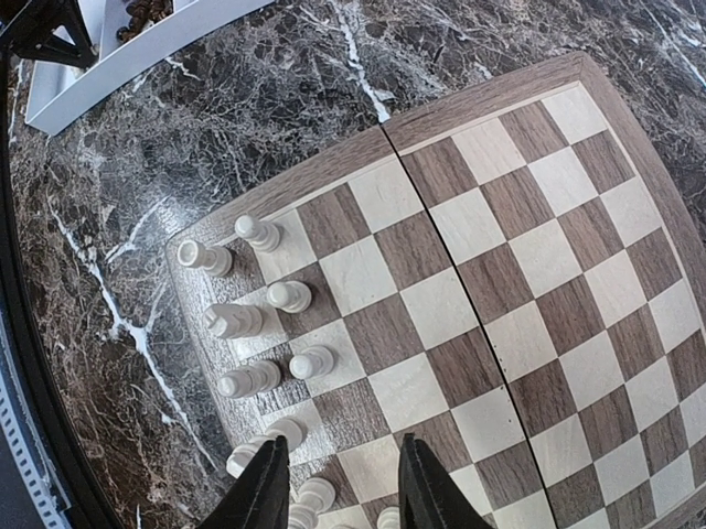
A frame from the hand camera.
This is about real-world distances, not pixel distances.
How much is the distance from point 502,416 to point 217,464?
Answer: 17.0cm.
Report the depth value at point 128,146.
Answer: 25.9cm.
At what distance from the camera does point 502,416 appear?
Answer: 15.8cm.
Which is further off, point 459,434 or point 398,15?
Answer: Point 398,15.
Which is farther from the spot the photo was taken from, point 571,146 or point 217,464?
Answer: Point 217,464.
